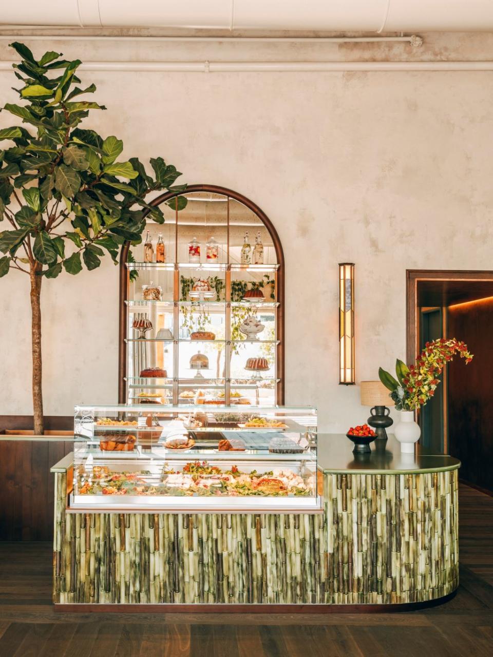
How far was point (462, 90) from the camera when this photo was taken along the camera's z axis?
560 cm

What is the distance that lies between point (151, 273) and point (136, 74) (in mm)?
1911

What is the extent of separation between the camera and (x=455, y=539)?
3.81 m

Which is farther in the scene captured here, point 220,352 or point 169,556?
point 220,352

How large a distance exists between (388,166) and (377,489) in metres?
3.22

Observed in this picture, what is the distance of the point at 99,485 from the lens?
12.0 feet

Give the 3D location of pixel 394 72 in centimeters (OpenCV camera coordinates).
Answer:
(142, -246, 558)

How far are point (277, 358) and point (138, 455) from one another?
84.1 inches

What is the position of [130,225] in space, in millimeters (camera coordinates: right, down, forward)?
(-962, -855, 4832)

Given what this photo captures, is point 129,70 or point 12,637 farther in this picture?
point 129,70

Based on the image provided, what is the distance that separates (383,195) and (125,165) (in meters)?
2.46

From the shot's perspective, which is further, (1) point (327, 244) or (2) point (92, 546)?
(1) point (327, 244)

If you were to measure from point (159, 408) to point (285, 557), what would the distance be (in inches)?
47.9

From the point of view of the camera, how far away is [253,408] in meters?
3.51

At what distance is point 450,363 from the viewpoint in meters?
8.14

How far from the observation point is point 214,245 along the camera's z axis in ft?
17.8

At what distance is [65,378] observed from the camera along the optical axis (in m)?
5.47

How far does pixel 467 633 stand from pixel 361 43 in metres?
5.02

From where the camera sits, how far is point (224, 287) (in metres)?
5.46

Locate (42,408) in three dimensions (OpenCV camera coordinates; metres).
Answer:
(-1.75, 0.69, 4.97)

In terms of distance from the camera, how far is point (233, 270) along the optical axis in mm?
5473
